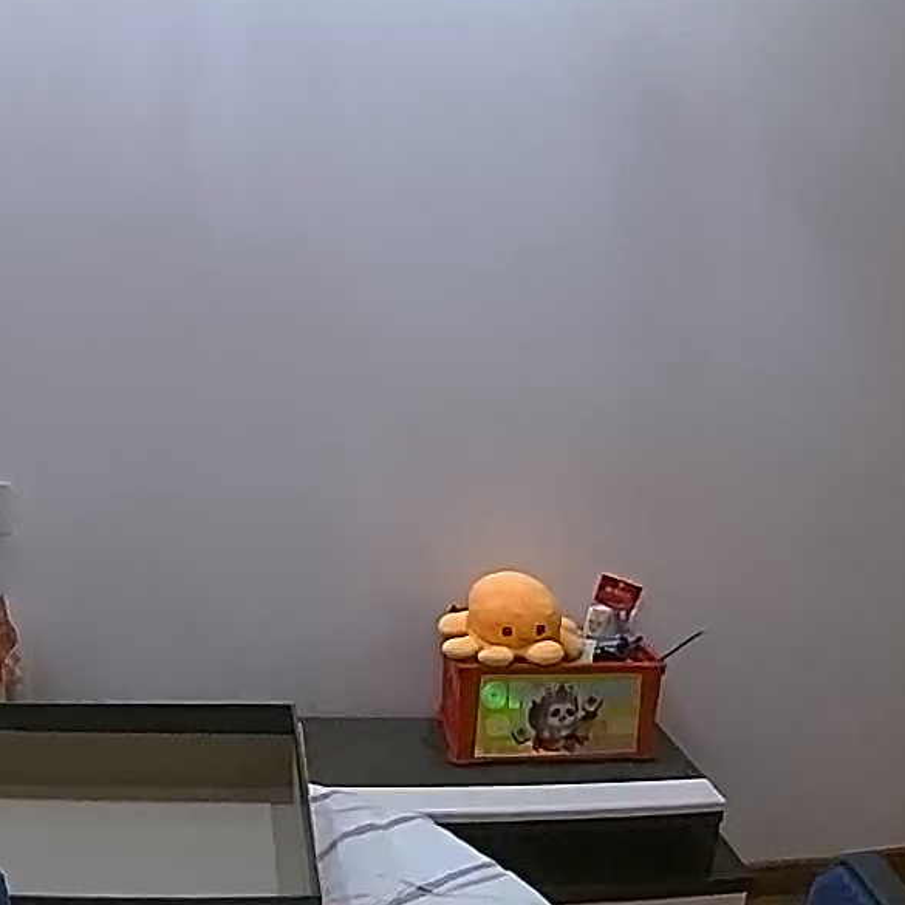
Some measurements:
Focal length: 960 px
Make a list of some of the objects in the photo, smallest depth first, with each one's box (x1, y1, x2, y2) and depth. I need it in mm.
- orange octopus plush toy: [438, 571, 583, 668], 1392 mm
- red toy box: [438, 659, 665, 764], 1419 mm

